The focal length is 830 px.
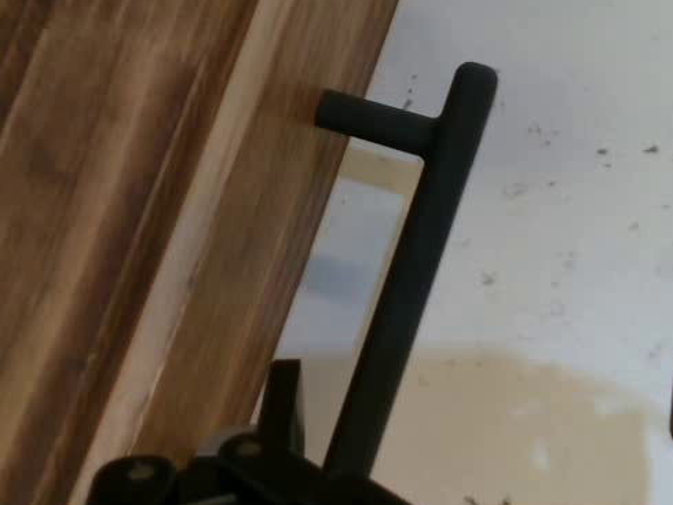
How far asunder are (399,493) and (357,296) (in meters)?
0.078

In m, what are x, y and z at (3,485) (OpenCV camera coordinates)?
(-0.082, 0.058, 0.208)

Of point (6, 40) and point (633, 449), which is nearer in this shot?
point (6, 40)

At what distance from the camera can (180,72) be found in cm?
22.2

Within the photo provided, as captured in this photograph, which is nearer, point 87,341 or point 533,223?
point 87,341

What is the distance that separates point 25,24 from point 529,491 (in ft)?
0.762

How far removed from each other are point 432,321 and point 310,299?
51 millimetres

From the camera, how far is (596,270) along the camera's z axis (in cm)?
32.2

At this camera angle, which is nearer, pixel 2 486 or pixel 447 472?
pixel 2 486

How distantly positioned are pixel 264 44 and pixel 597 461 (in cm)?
19.3

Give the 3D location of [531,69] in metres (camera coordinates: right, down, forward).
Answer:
(0.080, -0.076, 0.344)

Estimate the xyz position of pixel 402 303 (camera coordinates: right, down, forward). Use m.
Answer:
(0.021, 0.016, 0.261)

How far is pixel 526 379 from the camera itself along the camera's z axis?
319 mm

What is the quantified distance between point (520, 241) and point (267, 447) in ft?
0.730

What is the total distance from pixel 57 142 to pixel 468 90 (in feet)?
0.424

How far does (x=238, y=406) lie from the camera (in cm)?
31.0

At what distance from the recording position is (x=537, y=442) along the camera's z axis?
31.4 centimetres

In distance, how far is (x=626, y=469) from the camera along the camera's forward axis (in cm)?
30.5

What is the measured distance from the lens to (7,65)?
229mm

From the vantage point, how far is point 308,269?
1.136ft

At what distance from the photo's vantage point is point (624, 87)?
334mm
